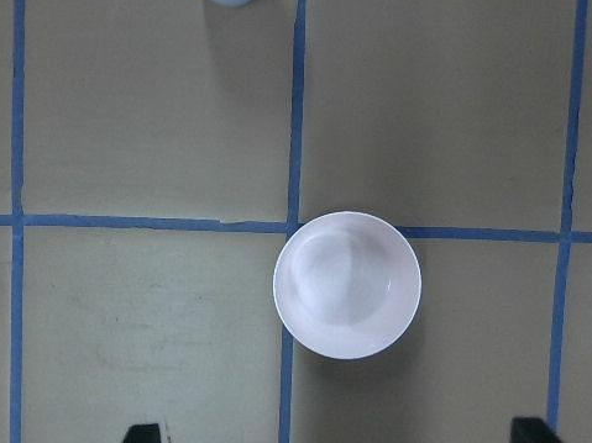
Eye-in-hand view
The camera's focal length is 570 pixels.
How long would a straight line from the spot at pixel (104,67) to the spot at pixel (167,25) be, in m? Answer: ~0.065 m.
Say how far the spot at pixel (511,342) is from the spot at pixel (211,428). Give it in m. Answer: ~0.275 m.
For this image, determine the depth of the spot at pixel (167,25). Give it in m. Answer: ~0.488 m.
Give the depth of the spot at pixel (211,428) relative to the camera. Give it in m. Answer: ~0.505 m.
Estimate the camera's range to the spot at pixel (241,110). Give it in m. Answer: ~0.493 m.
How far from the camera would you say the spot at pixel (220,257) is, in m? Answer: ~0.498 m.
